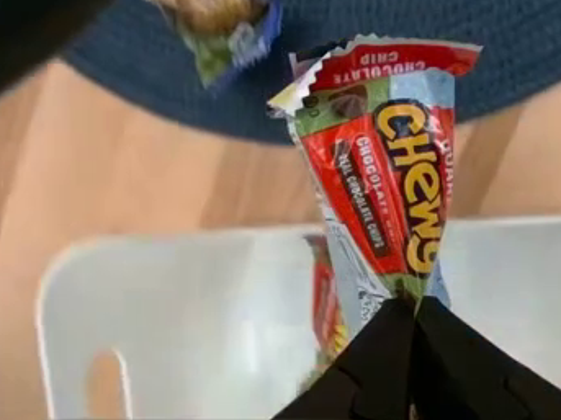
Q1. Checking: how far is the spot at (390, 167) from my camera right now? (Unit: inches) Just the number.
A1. 4.0

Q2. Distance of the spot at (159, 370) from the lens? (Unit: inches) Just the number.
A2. 9.9

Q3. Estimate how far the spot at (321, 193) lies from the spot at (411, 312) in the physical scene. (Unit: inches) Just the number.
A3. 1.2

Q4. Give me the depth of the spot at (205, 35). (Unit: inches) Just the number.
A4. 8.0

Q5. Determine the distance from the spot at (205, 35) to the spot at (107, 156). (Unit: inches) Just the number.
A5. 3.0

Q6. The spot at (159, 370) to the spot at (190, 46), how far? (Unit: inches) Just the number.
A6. 5.6

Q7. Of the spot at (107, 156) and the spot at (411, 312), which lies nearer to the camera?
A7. spot at (411, 312)

